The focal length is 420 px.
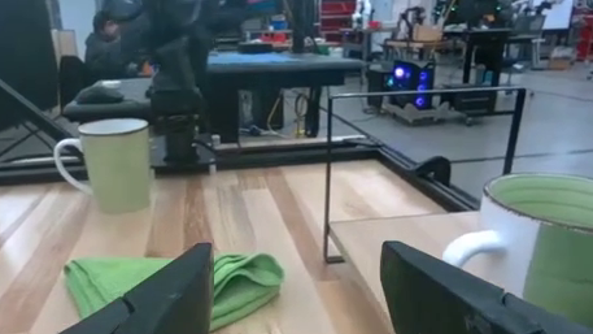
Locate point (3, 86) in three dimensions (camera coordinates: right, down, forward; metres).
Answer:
(-0.481, -0.133, 0.649)

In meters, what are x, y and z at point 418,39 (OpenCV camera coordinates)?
(1.238, -1.303, 4.514)

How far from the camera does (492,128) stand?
436.4 centimetres

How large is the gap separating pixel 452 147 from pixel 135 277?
3.728 meters

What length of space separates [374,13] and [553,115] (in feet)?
7.215

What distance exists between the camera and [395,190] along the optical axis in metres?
0.670

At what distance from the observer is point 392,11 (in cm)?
482.0

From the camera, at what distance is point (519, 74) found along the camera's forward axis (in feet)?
18.455

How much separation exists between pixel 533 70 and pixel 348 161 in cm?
570.0

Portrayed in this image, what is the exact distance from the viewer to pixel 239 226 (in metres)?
0.543

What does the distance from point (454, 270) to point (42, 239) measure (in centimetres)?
54.6

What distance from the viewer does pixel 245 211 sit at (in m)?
0.588

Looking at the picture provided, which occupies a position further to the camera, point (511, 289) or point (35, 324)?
point (35, 324)

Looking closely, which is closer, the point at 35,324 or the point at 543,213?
the point at 543,213

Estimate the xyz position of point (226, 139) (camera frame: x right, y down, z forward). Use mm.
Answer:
(-192, -73, 1135)

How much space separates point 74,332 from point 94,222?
552 millimetres

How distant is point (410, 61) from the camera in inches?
174.04

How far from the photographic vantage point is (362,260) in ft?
1.252

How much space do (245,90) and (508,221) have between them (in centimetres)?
99.0

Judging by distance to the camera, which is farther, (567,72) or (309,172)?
(567,72)

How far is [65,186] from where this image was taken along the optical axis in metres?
0.681

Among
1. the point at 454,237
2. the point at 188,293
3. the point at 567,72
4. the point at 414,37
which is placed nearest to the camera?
the point at 188,293

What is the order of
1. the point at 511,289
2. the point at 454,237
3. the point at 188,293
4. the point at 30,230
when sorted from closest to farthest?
the point at 188,293 < the point at 511,289 < the point at 454,237 < the point at 30,230
